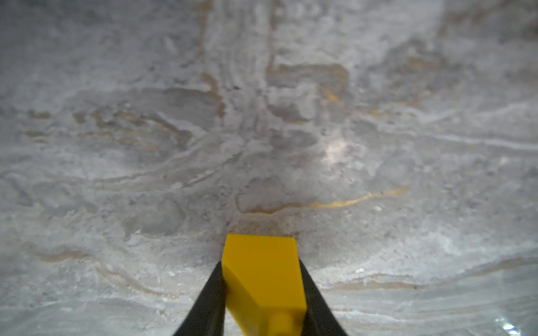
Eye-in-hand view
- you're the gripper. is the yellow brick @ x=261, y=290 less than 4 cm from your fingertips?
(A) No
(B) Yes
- (B) Yes
